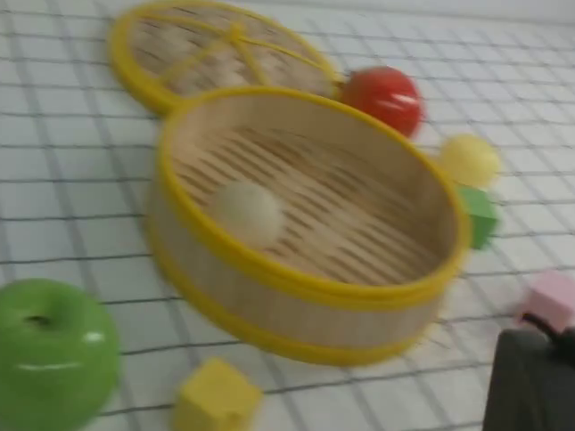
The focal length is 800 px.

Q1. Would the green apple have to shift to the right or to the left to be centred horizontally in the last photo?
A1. right

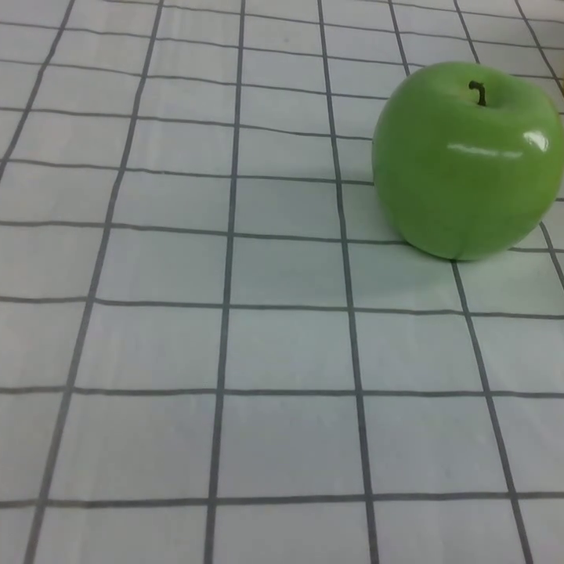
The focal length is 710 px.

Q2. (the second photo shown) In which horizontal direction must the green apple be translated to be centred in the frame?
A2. left

